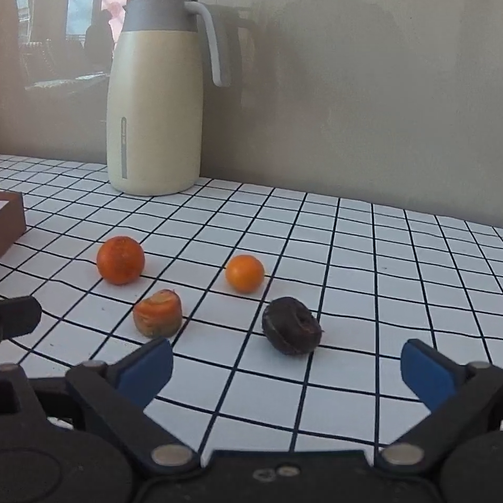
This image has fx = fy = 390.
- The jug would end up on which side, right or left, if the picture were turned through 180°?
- Right.
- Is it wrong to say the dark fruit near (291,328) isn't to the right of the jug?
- Yes.
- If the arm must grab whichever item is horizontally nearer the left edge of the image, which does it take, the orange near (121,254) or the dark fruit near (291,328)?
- The orange.
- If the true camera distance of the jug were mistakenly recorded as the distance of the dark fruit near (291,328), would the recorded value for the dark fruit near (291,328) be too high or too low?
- Too high.
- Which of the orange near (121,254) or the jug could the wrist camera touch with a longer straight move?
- The jug.
